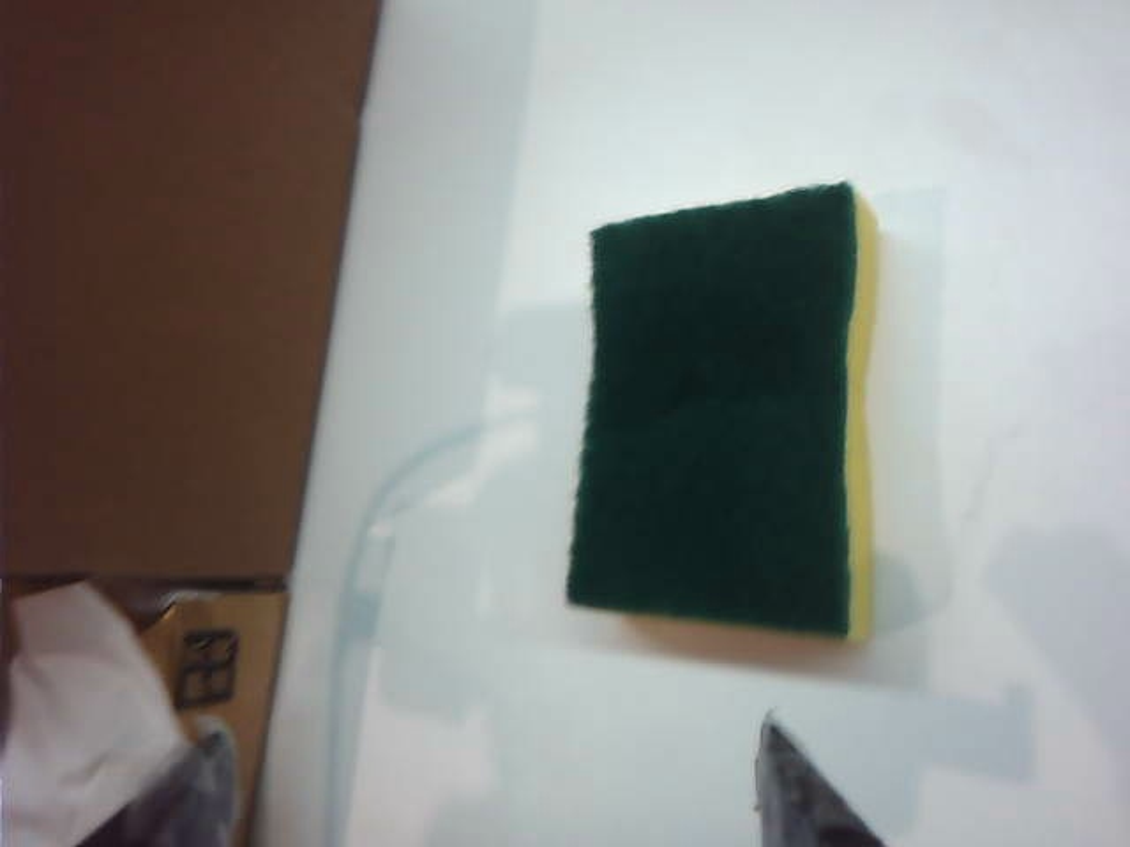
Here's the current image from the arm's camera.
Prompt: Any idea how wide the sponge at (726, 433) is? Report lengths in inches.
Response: I'd estimate 2.7 in.

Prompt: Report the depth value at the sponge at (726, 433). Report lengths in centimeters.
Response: The sponge at (726, 433) sits about 19.2 cm away.

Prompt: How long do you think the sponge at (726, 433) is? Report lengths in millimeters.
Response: It's about 102 mm long.

